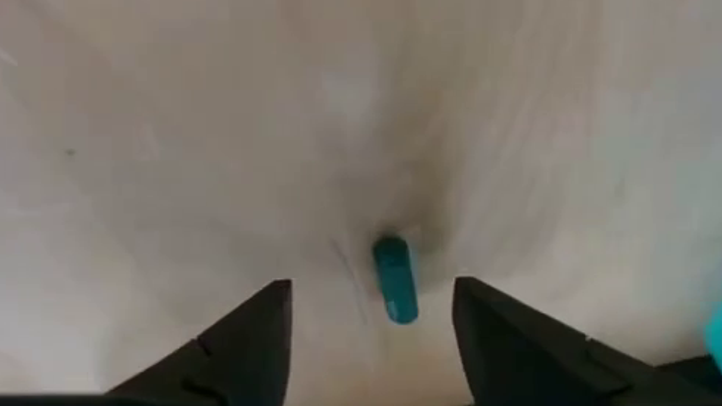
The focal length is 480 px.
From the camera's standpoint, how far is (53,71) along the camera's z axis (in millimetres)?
72

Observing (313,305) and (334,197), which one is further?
(313,305)

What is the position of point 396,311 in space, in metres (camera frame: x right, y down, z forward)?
(0.009, 0.027, 0.120)

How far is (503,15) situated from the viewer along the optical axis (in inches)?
3.20

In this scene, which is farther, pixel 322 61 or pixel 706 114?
pixel 706 114

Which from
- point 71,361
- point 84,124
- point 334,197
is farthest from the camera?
point 71,361

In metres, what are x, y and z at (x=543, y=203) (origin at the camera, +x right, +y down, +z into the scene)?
(0.042, 0.000, 0.112)

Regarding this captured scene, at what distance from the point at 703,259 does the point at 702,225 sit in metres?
0.02

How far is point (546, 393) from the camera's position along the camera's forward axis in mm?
70

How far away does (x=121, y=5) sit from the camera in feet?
0.23

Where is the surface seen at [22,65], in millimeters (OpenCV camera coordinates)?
(-53, -22, 71)

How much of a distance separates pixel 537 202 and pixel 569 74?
31 millimetres

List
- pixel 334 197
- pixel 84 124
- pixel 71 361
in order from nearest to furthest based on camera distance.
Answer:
pixel 84 124 < pixel 334 197 < pixel 71 361

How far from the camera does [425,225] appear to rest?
0.362 ft

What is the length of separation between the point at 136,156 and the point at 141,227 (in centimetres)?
1.8

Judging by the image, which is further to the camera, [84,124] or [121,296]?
[121,296]

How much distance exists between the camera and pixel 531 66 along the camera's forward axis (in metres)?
0.09

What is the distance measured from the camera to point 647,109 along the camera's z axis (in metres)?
0.10

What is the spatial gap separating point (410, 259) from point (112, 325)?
0.252ft

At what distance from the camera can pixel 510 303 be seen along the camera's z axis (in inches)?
3.58

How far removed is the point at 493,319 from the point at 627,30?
0.184 ft

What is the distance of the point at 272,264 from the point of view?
4.32 inches

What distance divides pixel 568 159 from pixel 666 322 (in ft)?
0.29
